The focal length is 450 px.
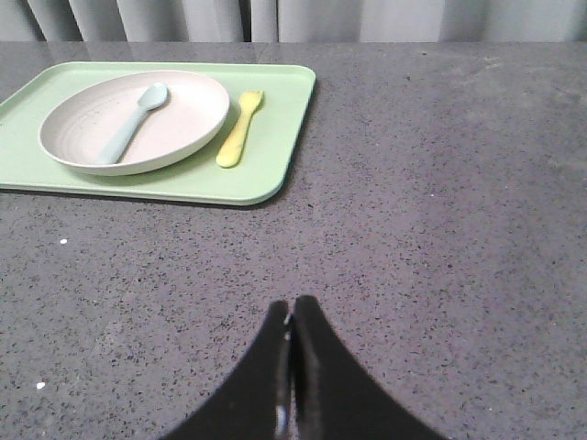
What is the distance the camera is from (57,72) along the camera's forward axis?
0.63 m

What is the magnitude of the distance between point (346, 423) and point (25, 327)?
0.33 meters

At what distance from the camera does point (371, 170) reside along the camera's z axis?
42.5 centimetres

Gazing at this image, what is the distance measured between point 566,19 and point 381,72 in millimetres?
255

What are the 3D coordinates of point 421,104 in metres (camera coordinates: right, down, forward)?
(0.147, -0.119, 0.510)

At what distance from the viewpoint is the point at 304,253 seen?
13.91 inches

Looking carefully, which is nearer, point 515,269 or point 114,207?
point 515,269

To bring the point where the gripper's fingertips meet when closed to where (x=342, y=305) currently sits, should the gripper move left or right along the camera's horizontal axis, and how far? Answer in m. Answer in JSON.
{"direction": "right", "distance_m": 0.033}

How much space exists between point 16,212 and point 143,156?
12.4 cm

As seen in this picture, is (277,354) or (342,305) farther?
(342,305)

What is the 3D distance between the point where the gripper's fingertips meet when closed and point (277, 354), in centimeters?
3.2

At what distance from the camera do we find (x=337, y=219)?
0.38 metres

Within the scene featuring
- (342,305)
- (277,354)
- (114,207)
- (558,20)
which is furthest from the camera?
(558,20)

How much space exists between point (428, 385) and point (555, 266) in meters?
0.14

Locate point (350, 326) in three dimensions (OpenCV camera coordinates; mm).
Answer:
(40, 78, 302)

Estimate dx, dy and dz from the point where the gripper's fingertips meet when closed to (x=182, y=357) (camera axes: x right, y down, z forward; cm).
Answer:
(-7.3, 6.4, 17.8)

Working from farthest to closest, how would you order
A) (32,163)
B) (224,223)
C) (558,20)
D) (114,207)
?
1. (558,20)
2. (32,163)
3. (114,207)
4. (224,223)

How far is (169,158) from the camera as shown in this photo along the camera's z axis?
423 mm

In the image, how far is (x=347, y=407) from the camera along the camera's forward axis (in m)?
0.07

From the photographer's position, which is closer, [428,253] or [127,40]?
[428,253]

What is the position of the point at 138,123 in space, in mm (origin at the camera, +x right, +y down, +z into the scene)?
(-167, -95, 501)

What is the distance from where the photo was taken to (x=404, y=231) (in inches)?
14.30

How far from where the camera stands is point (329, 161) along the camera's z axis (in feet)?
1.45

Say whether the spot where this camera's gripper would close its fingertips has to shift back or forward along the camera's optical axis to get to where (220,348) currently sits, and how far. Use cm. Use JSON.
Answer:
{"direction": "forward", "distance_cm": 18.1}

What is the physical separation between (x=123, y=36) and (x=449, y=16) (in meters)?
0.51

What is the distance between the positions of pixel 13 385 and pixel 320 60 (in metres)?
0.50

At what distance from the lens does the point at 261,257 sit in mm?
354
